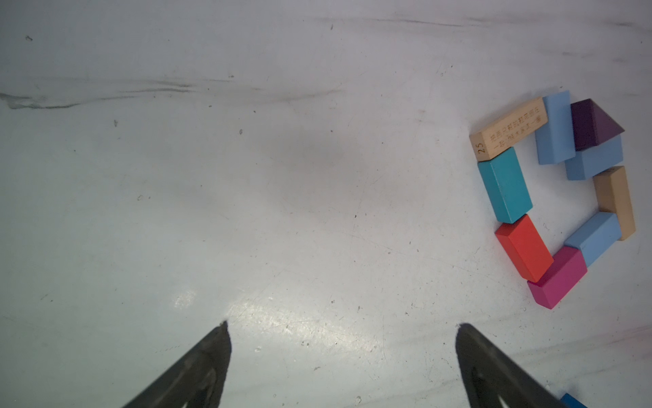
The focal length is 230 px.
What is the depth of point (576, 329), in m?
0.269
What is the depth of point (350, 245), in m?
0.185
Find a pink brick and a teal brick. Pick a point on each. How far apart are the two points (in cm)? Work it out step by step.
Pink brick: pixel (567, 269), depth ≈ 23.0 cm
Teal brick: pixel (501, 173), depth ≈ 20.2 cm
Gap across the image ≈ 12.4 cm
Depth gap = 23.0 - 20.2 = 2.8 cm
Total distance = √(gap across the image² + depth gap²) = √(12.4² + 2.8²) = 12.7 cm
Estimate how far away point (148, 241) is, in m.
0.149
